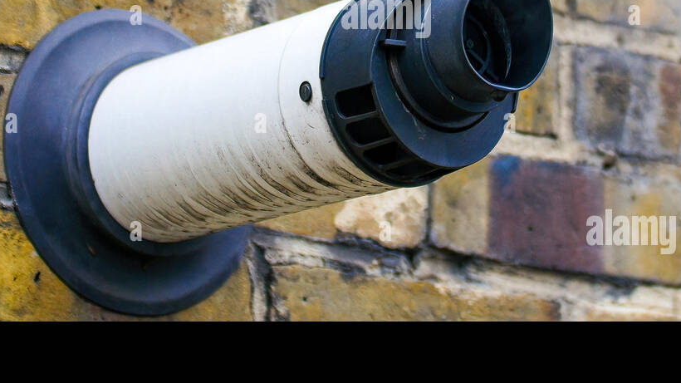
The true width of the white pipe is 11cm.
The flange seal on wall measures 19cm across.
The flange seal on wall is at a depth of 121cm.
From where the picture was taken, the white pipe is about 108cm away.
